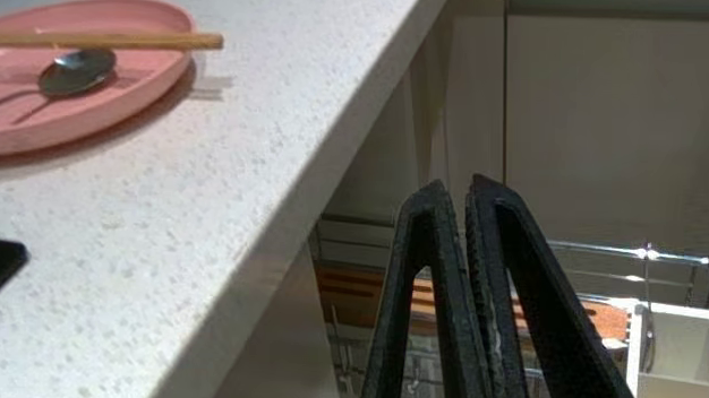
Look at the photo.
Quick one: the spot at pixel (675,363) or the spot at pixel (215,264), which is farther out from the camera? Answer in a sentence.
Comparing how far the spot at pixel (215,264) and the spot at pixel (675,363) are from the camera, the farther is the spot at pixel (675,363).
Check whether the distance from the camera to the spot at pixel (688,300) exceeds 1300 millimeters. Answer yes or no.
no
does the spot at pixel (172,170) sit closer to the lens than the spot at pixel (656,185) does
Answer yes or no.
yes
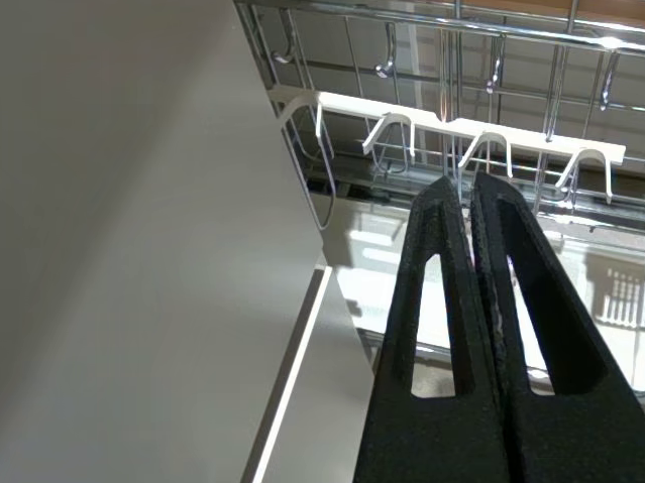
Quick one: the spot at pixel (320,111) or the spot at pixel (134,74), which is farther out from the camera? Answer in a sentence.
Comparing how far the spot at pixel (134,74) and the spot at pixel (320,111) are from the camera, the farther is the spot at pixel (320,111).
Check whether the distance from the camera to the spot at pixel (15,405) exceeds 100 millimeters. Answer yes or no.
yes
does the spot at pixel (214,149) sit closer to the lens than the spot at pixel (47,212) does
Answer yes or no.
no
